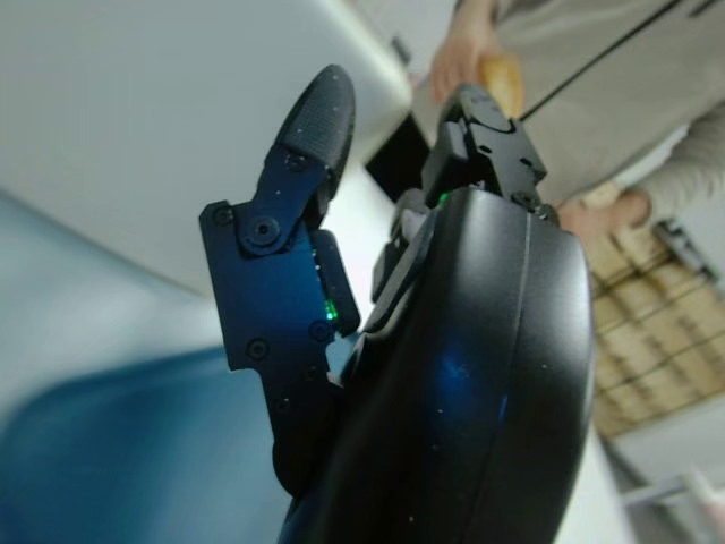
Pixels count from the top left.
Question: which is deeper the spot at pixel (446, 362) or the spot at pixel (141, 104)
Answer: the spot at pixel (141, 104)

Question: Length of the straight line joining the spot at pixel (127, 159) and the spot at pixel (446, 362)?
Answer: approx. 0.215 m

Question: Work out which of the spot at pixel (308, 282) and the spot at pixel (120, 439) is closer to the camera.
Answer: the spot at pixel (308, 282)

